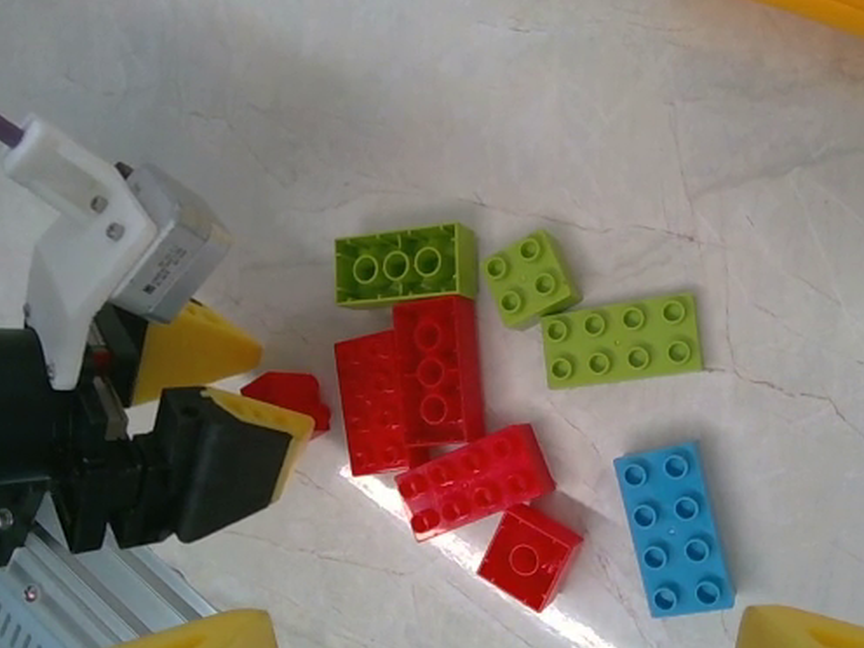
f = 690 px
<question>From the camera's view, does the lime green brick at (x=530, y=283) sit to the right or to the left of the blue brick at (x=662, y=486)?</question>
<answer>left</answer>
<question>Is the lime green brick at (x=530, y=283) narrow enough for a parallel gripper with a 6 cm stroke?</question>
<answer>yes</answer>
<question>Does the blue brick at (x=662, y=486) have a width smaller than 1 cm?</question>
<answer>no</answer>
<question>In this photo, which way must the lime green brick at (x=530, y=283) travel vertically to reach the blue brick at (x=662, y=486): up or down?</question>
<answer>down</answer>
